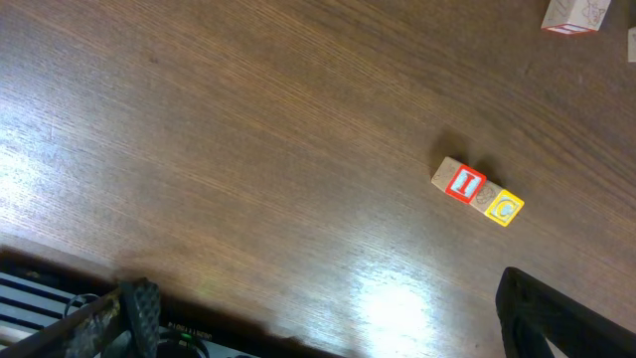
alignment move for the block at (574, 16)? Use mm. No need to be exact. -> 207 mm to the right and 77 mm up
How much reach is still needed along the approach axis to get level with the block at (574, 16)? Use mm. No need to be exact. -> 219 mm
